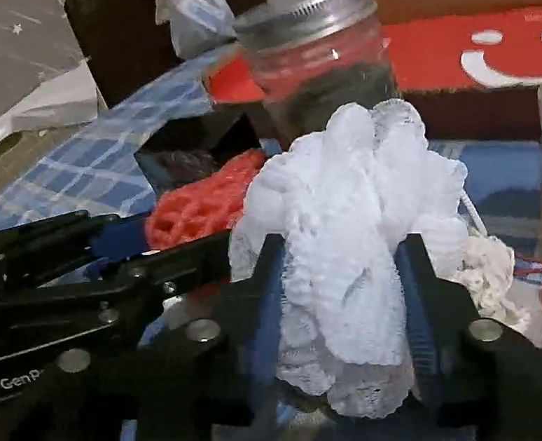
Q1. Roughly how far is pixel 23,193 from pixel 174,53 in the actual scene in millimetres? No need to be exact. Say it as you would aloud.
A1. Nine hundred thirty-nine millimetres

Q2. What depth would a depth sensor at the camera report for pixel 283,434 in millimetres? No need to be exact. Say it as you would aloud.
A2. One hundred fifty-three millimetres

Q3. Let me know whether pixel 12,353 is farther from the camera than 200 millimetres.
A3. No

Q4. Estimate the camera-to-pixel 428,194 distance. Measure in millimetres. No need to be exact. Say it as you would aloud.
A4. One hundred twenty-five millimetres

